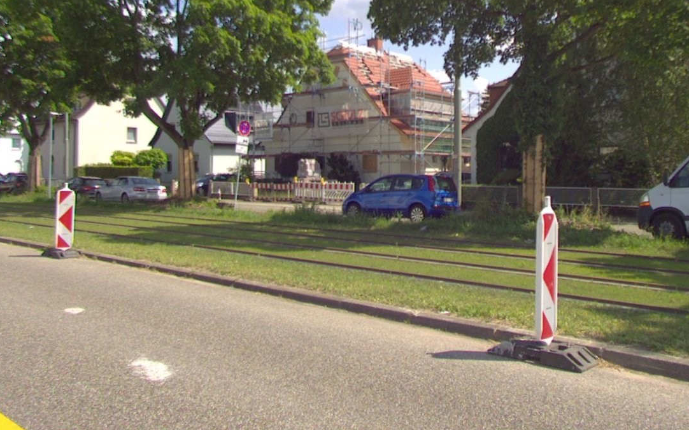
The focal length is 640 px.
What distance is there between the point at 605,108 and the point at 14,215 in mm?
20465

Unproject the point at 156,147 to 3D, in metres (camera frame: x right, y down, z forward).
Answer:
(-16.32, -5.79, 56.26)

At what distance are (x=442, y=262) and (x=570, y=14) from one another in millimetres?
7288

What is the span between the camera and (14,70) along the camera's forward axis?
4023cm

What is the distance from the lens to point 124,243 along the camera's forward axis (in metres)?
14.4

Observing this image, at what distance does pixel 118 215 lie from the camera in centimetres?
2534

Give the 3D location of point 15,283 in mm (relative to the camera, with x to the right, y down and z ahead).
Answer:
(-4405, 869, 8982)

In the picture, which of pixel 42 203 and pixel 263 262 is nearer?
pixel 263 262

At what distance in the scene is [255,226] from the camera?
1937cm

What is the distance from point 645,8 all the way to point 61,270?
1531 cm

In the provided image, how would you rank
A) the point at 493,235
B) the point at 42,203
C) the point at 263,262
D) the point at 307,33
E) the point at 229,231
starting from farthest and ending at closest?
the point at 42,203 > the point at 307,33 > the point at 229,231 > the point at 493,235 > the point at 263,262

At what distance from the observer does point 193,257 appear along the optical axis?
11553 millimetres

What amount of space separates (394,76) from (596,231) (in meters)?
28.3

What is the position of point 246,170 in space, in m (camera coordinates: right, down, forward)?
(-7.06, -3.17, 46.85)

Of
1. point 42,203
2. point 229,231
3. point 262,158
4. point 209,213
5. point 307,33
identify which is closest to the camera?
point 229,231

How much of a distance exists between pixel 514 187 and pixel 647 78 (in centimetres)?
684

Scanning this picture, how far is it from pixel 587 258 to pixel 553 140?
5486 millimetres

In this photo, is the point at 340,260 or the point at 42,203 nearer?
the point at 340,260

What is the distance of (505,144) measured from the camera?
3193cm

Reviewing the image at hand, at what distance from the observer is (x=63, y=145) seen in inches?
2115

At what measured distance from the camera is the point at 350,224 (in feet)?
60.0

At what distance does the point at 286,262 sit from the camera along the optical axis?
11187mm

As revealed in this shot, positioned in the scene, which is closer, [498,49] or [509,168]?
[498,49]
